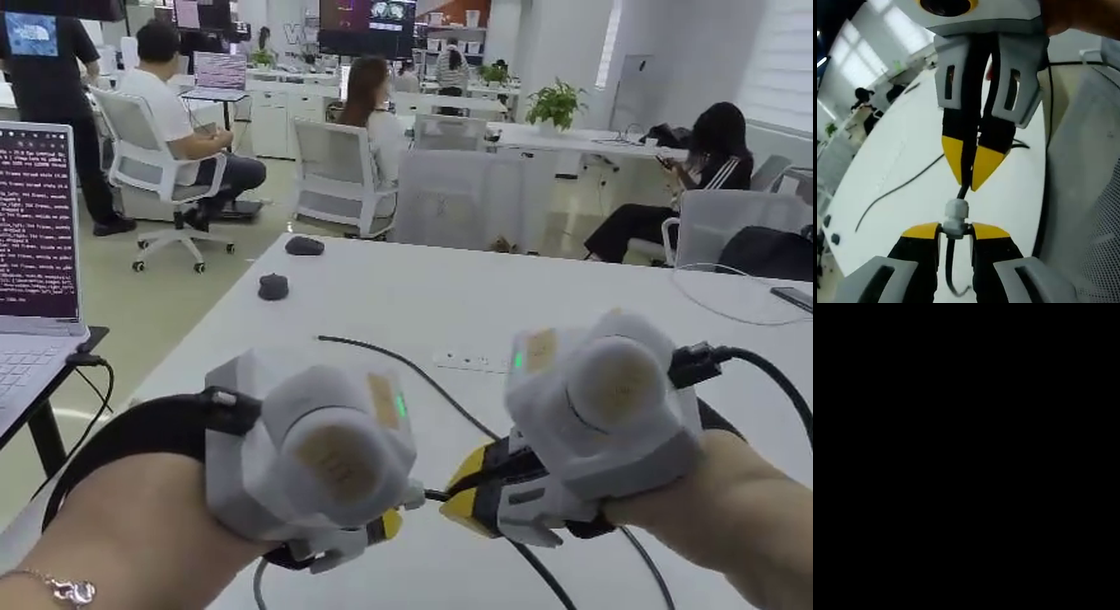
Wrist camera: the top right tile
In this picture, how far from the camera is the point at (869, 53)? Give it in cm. 207.1 centimeters
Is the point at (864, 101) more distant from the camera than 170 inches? No
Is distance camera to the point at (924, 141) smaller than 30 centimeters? No
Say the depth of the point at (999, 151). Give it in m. 0.100 meters
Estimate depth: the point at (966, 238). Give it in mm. 301 millimeters
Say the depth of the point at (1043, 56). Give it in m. 0.069 meters
